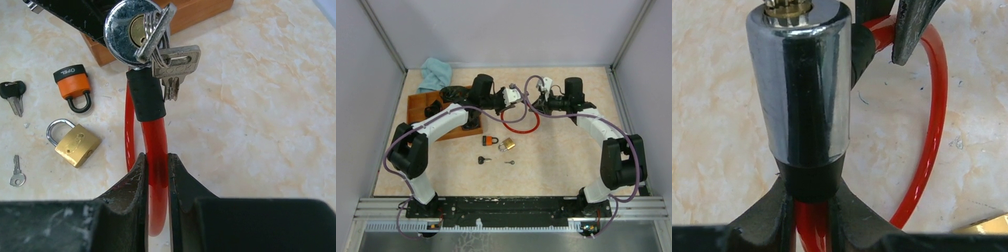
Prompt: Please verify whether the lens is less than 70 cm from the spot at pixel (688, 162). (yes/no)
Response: yes

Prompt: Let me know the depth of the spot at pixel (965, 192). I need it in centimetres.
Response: approximately 27 cm

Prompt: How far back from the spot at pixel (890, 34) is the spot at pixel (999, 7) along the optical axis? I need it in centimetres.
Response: approximately 17 cm

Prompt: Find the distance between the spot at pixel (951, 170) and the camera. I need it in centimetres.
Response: approximately 28 cm

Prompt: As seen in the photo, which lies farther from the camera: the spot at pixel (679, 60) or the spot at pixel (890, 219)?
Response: the spot at pixel (679, 60)

